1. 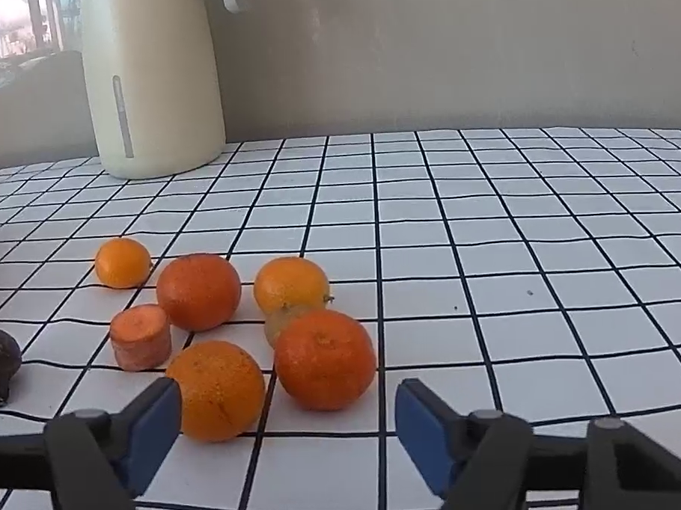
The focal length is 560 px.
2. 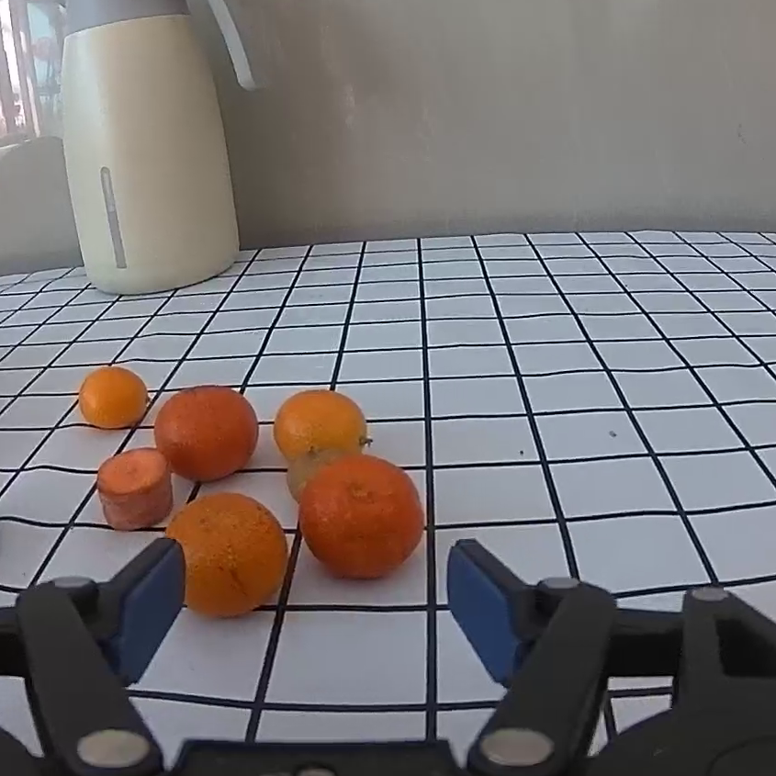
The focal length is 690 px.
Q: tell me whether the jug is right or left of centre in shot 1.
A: left
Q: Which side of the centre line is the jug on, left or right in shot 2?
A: left
